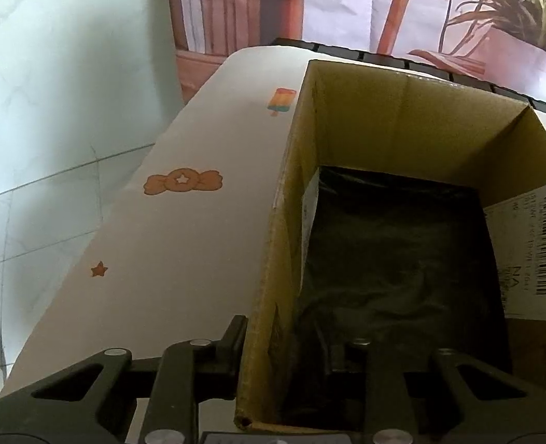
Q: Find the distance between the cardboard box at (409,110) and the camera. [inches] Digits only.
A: 8.9
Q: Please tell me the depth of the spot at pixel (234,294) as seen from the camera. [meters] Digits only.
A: 0.228
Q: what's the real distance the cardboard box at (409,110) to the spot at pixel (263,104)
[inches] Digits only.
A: 6.8
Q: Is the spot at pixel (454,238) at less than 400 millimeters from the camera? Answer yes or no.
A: yes
